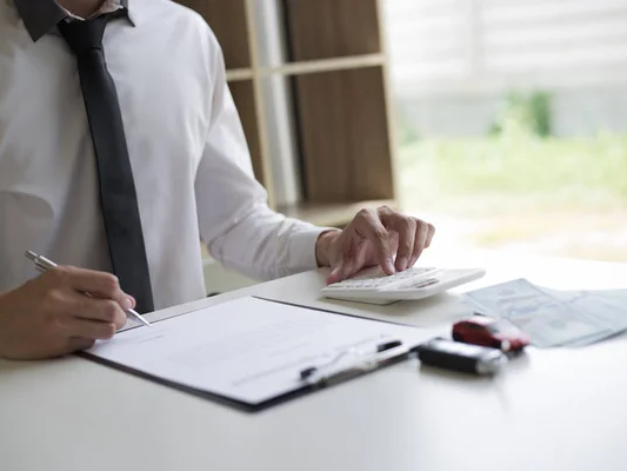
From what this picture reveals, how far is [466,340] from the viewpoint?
36.1 inches

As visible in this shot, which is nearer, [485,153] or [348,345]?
[348,345]

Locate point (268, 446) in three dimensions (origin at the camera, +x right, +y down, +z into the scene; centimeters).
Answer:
(-3, 16, 73)

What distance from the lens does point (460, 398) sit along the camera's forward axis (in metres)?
0.80

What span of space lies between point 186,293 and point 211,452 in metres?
0.94

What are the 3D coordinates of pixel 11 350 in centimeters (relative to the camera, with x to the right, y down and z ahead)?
(-33, 13, 103)

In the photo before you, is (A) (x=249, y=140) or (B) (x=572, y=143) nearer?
(A) (x=249, y=140)

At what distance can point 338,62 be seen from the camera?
258 cm

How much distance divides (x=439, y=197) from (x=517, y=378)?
9.70ft

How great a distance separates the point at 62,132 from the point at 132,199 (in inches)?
5.8

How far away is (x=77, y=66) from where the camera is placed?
4.77ft

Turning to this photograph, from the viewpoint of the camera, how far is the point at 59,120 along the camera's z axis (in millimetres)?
1443

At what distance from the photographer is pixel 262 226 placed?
165 centimetres

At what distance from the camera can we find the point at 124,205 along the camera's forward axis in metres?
1.44

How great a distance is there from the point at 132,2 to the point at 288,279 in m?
0.62

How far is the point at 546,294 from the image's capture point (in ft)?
3.53

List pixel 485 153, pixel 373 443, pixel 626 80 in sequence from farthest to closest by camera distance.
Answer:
pixel 485 153
pixel 626 80
pixel 373 443

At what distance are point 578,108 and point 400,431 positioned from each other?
2.70 m

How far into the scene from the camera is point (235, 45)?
96.8 inches

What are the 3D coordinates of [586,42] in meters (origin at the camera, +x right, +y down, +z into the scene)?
(0.86, -0.61, 2.98)

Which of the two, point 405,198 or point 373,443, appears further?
point 405,198

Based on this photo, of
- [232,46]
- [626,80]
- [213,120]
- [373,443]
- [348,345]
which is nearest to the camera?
[373,443]

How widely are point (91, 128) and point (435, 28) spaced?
206 centimetres
